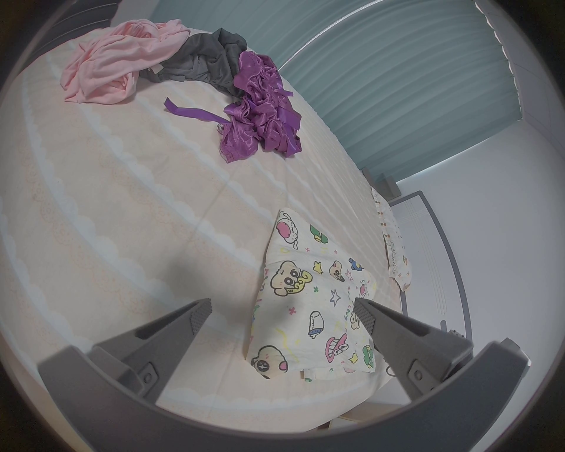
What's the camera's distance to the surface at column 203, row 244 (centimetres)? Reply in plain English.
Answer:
From the lens, the surface at column 203, row 244 is about 15 centimetres away.
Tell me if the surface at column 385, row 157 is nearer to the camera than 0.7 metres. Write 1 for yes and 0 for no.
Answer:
0
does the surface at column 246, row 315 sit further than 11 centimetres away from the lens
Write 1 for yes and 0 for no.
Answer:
1
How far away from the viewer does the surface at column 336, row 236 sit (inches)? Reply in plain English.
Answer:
Looking through the camera, the surface at column 336, row 236 is about 14 inches away.
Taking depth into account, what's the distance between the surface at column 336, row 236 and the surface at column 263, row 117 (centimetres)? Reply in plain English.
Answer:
The vector from the surface at column 336, row 236 to the surface at column 263, row 117 has a length of 31 centimetres.
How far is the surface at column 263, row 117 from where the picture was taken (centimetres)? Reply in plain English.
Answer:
The estimated depth of the surface at column 263, row 117 from the camera is 24 centimetres.
